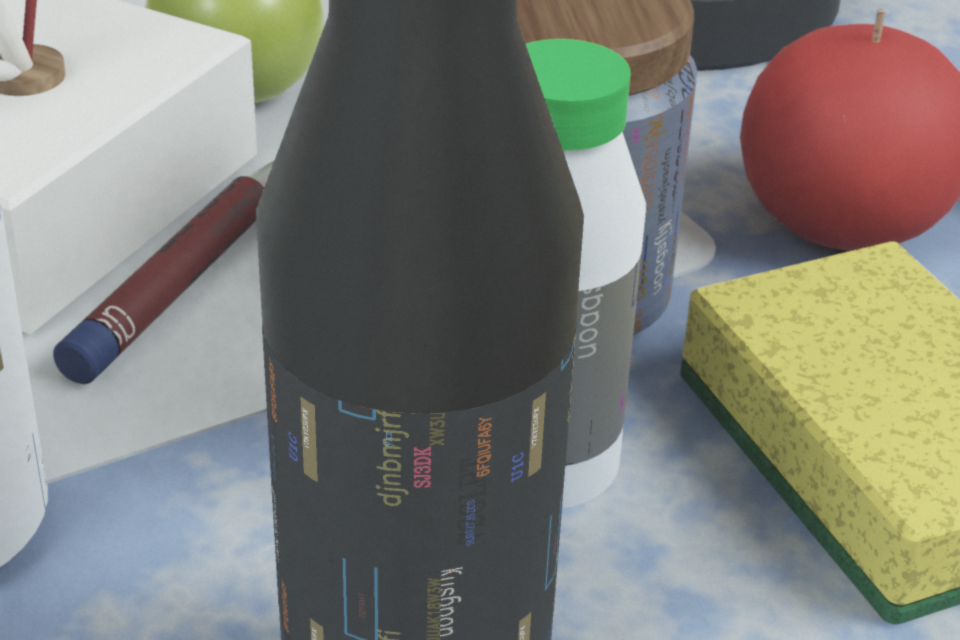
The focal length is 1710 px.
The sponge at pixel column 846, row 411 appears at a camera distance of 438 mm.
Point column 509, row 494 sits 322 mm from the camera.
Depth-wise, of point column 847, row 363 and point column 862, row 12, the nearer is point column 847, row 363.
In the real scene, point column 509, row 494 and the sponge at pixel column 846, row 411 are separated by 147 mm, point to point.
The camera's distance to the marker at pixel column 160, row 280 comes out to 505 mm.
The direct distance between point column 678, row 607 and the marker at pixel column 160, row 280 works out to 185 mm.
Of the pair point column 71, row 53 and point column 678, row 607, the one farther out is point column 71, row 53.
